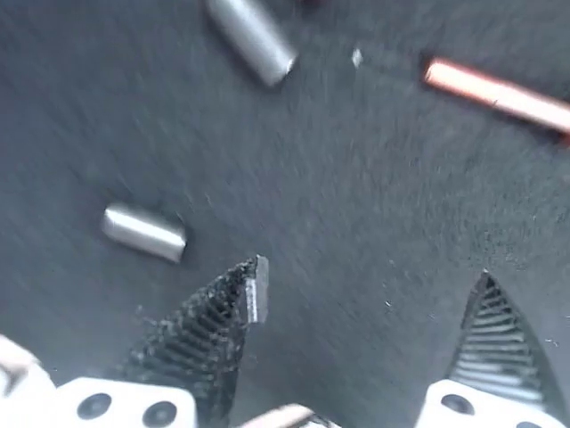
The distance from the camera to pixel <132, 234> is 20.1 cm.
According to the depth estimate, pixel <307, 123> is 18.0 cm from the camera.
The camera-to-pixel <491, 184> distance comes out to 19.0 cm.
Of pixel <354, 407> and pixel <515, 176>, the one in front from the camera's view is pixel <515, 176>.
